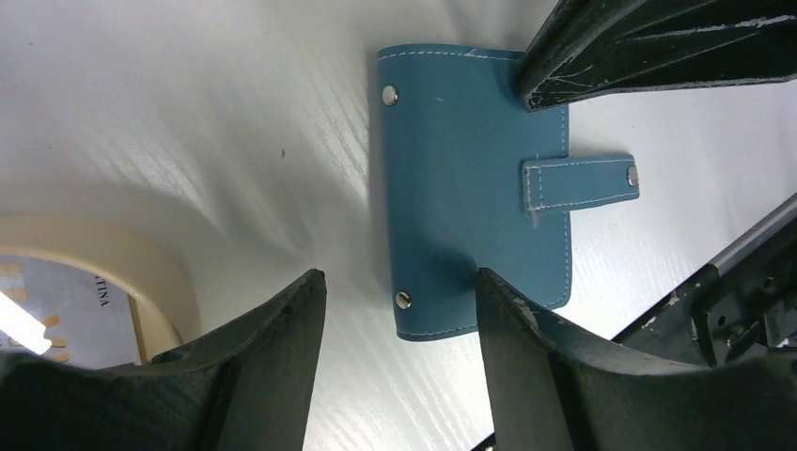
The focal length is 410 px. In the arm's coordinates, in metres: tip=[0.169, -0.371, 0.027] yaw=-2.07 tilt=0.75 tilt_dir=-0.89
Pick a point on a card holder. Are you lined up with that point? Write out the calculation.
Card holder: at (475, 188)
Going straight down, the gripper lands at: (398, 276)
Offset right in the picture ≈ 0.029 m
Offset up in the picture ≈ 0.032 m
Picture right, in the arm's axes = (cos(yaw), sin(yaw)) = (cos(-2.07), sin(-2.07)) = (-0.479, -0.878)
Picture up, in the arm's axes = (-sin(yaw), cos(yaw)) = (0.878, -0.479)
Move = offset right × picture right + offset up × picture up = 0.029 × (-0.479, -0.878) + 0.032 × (0.878, -0.479) = (0.014, -0.041) m
Goal = tip + move = (0.169, -0.371) + (0.014, -0.041) = (0.183, -0.412) m
Distance to move = √(0.014² + (-0.041)²) = 0.043 m
Lined up (within 0.02 m)? 0.043 ≥ 0.02, so no
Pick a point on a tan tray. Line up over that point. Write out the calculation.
Tan tray: at (113, 258)
Going straight down, the gripper lands at: (398, 276)
Offset right in the picture ≈ -0.083 m
Offset up in the picture ≈ 0.021 m
Picture right, in the arm's axes = (cos(yaw), sin(yaw)) = (cos(-2.07), sin(-2.07)) = (-0.479, -0.878)
Picture up, in the arm's axes = (-sin(yaw), cos(yaw)) = (0.878, -0.479)
Move = offset right × picture right + offset up × picture up = -0.083 × (-0.479, -0.878) + 0.021 × (0.878, -0.479) = (0.058, 0.063) m
Goal = tip + move = (0.169, -0.371) + (0.058, 0.063) = (0.227, -0.308) m
Distance to move = √(0.058² + 0.063²) = 0.086 m
Lined up before the move (within 0.02 m)? 0.086 ≥ 0.02, so no
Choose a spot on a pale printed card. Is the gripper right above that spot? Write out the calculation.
Pale printed card: at (80, 315)
Going straight down, the gripper lands at: (398, 276)
Offset right in the picture ≈ -0.102 m
Offset up in the picture ≈ -0.002 m
Picture right, in the arm's axes = (cos(yaw), sin(yaw)) = (cos(-2.07), sin(-2.07)) = (-0.479, -0.878)
Picture up, in the arm's axes = (-sin(yaw), cos(yaw)) = (0.878, -0.479)
Move = offset right × picture right + offset up × picture up = -0.102 × (-0.479, -0.878) + (-0.002) × (0.878, -0.479) = (0.047, 0.091) m
Goal = tip + move = (0.169, -0.371) + (0.047, 0.091) = (0.216, -0.280) m
Distance to move = √(0.047² + 0.091²) = 0.102 m
Lined up (within 0.02 m)? 0.102 ≥ 0.02, so no
